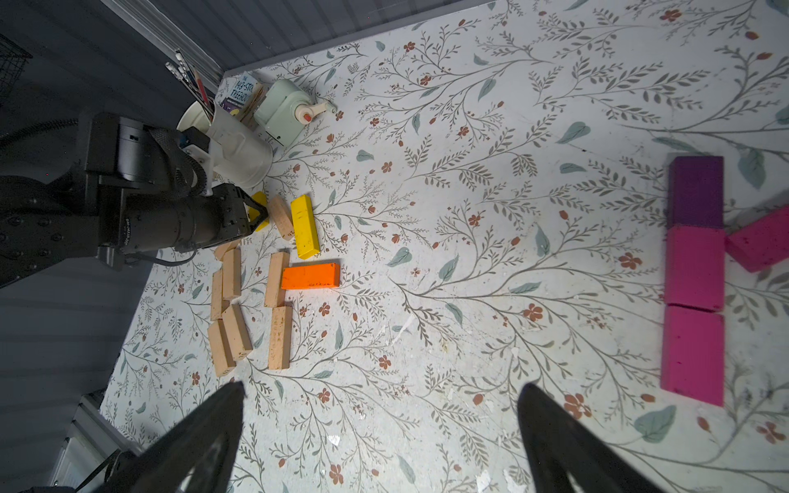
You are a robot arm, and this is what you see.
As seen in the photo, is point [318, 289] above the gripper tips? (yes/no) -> yes
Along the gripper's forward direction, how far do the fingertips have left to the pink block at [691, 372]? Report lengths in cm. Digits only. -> 8.1
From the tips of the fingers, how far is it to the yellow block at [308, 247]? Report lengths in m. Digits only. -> 0.317
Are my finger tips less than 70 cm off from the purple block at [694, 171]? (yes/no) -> yes
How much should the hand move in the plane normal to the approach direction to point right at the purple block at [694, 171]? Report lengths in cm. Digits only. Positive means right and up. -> (26.2, 3.3)
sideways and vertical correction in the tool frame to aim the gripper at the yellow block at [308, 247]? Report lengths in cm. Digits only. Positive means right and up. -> (-10.7, -9.4)
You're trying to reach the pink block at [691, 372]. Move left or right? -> right
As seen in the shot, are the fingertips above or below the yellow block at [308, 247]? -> below
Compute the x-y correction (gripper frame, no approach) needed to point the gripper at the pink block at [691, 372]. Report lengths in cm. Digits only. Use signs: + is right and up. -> (22.6, -8.3)
